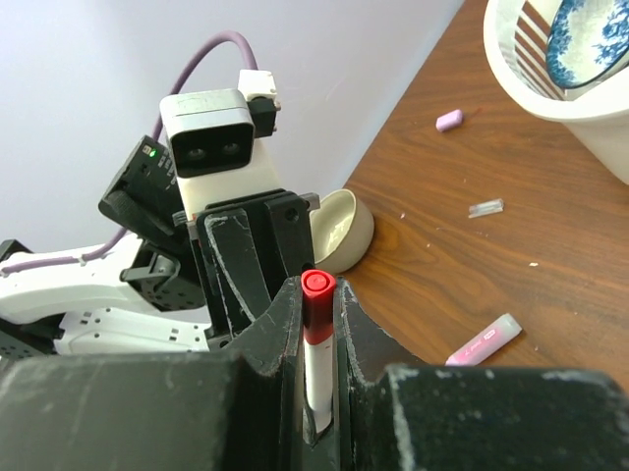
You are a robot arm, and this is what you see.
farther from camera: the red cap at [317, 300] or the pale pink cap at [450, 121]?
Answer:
the pale pink cap
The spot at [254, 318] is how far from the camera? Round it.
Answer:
0.20 m
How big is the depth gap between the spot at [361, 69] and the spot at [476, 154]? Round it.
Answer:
0.23 m
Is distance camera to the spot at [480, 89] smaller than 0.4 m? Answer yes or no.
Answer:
no
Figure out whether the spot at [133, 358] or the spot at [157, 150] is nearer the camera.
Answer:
the spot at [133, 358]
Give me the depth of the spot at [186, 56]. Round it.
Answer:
0.65 m
